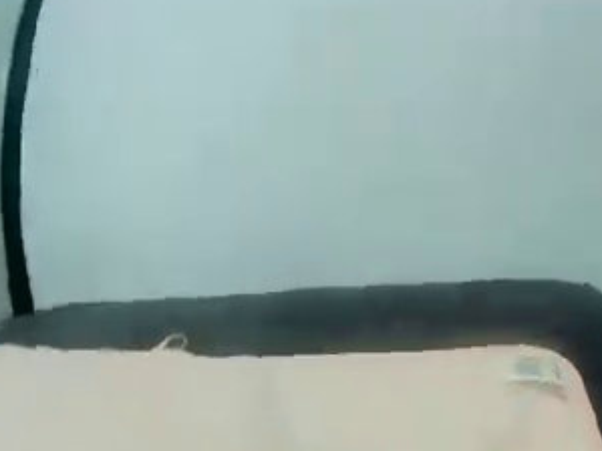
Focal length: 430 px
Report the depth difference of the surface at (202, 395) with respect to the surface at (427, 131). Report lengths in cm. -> -32 cm
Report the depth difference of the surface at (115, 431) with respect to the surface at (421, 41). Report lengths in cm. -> -35 cm
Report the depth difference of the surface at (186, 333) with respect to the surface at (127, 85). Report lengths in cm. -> -35 cm
